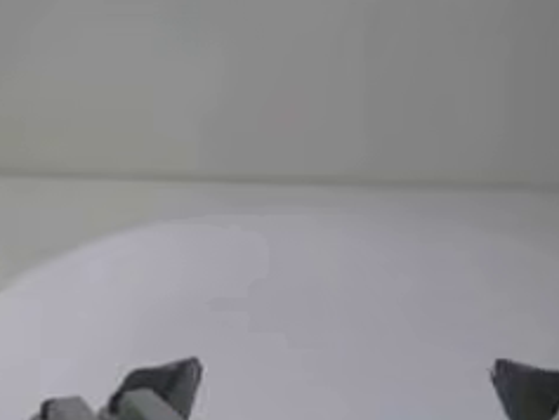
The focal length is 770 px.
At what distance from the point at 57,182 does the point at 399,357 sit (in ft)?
1.295

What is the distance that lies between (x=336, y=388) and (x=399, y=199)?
12.22 inches

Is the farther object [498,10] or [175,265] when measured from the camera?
[498,10]

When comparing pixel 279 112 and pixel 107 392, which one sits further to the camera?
pixel 279 112

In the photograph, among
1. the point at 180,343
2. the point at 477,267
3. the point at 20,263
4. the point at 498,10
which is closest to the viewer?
the point at 180,343

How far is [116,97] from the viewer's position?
65.8 centimetres

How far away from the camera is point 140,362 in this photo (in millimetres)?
368

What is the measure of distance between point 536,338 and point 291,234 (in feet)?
0.537

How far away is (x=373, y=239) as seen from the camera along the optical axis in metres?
0.476

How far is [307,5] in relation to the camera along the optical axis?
0.623 metres

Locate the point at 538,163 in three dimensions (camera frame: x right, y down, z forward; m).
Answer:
(0.225, -0.040, 0.658)

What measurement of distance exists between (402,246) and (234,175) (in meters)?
0.242

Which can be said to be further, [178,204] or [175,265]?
[178,204]

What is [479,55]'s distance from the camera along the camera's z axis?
0.629m

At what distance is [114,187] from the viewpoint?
0.657 meters

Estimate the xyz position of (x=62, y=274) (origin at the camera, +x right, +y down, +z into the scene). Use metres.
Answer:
(-0.111, 0.033, 0.403)

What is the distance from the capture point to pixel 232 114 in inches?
25.87

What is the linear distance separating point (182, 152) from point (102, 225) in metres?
0.129

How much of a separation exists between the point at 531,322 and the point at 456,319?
39 millimetres

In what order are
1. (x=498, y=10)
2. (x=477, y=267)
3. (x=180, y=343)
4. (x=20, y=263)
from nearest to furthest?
1. (x=180, y=343)
2. (x=477, y=267)
3. (x=20, y=263)
4. (x=498, y=10)

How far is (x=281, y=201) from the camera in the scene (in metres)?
0.629

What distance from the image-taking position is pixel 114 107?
0.661 meters

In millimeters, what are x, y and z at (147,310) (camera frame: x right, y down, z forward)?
(-69, 52, 411)
